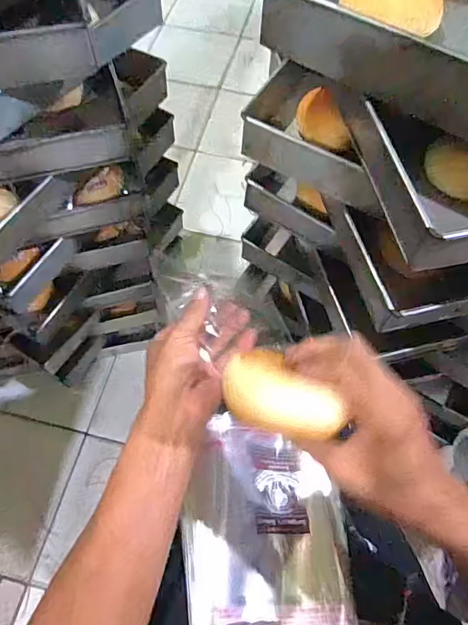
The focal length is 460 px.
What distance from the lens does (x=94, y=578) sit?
13.87 inches

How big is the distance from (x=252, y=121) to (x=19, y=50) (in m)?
0.267

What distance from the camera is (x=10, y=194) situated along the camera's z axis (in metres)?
0.598

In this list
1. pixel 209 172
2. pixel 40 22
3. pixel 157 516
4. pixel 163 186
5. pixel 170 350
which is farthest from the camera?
pixel 209 172

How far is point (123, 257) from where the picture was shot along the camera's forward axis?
2.994 feet

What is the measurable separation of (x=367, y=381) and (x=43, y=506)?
89.9cm

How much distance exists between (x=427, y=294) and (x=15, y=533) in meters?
0.937

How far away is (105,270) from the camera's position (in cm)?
89.5

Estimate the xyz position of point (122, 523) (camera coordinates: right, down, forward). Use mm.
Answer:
(-90, 170, 369)

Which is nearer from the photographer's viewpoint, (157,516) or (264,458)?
(157,516)

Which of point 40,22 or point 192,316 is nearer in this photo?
point 192,316

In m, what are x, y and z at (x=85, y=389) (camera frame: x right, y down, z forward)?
(-0.352, 0.181, 1.081)

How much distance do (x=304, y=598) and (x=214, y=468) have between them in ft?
0.503

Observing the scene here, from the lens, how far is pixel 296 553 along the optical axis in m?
0.486

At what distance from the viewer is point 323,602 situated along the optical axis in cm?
45.8

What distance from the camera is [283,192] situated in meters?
0.673

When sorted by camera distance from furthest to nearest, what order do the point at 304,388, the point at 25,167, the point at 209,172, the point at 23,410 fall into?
the point at 209,172, the point at 23,410, the point at 25,167, the point at 304,388

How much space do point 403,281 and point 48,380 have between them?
0.852 metres

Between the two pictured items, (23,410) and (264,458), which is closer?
(264,458)

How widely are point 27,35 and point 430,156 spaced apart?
1.464ft

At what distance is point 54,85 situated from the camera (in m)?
0.566

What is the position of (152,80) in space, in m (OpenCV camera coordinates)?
(-0.129, -0.369, 0.726)

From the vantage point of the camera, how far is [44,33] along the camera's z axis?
1.665 ft
